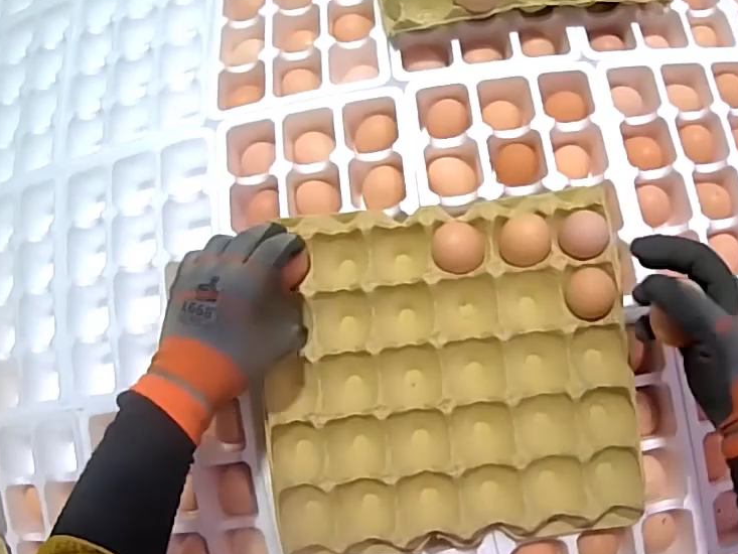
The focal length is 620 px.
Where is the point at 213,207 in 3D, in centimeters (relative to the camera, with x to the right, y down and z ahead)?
(-14.9, -6.5, 57.2)

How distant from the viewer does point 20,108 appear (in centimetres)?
64.1

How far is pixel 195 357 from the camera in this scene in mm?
412

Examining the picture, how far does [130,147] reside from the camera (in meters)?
0.605

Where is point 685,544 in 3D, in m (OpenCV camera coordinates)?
(0.281, 0.249, 0.479)

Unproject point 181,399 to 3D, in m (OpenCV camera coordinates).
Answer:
(-0.126, 0.076, 0.388)

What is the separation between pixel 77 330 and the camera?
0.570 m

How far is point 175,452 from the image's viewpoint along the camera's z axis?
1.282ft

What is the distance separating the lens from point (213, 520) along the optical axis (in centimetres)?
52.1

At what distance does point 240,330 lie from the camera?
42.5cm

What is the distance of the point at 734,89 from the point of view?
550 millimetres

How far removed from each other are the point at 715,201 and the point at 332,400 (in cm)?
39.9

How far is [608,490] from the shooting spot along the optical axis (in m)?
0.460
